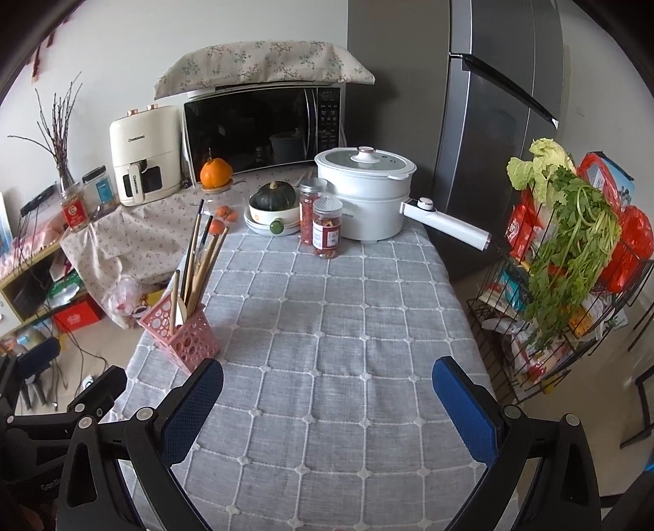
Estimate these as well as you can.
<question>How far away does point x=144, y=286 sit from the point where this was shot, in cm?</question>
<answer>65.3 centimetres</answer>
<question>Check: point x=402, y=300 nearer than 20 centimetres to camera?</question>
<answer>no</answer>
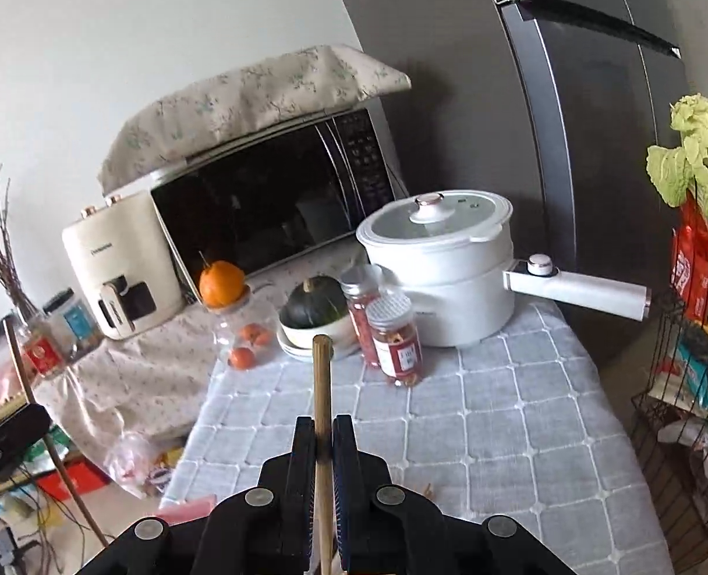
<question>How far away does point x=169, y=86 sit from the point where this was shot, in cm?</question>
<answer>74.9 centimetres</answer>
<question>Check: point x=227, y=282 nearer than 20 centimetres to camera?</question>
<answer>no</answer>
